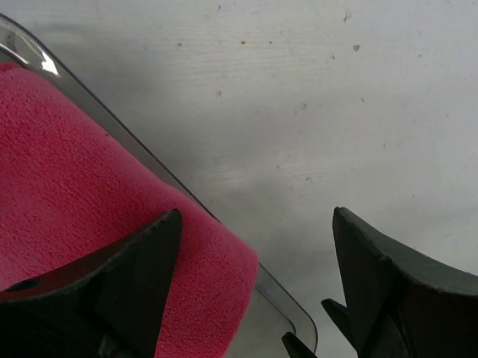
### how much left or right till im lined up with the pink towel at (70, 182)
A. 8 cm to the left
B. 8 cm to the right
A

